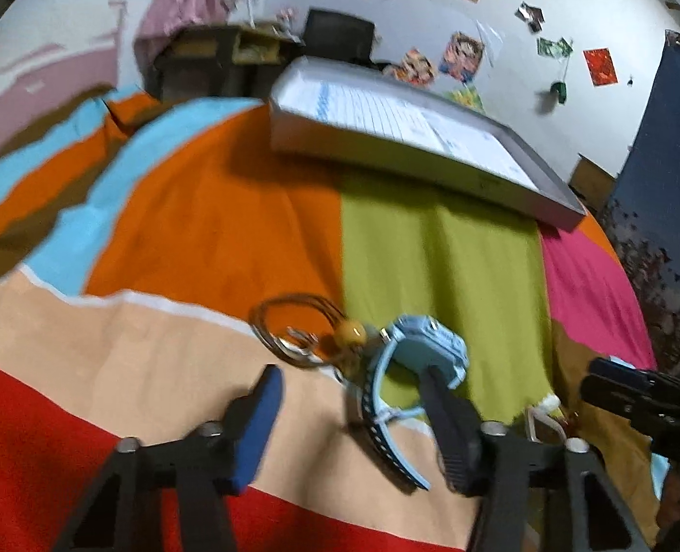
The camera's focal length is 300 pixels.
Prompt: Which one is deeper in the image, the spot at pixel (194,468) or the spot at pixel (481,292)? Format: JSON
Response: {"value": "spot at pixel (481,292)"}

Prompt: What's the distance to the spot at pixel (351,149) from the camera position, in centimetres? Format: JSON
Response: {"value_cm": 20.4}

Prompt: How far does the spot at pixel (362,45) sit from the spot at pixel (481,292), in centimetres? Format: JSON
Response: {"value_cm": 190.8}

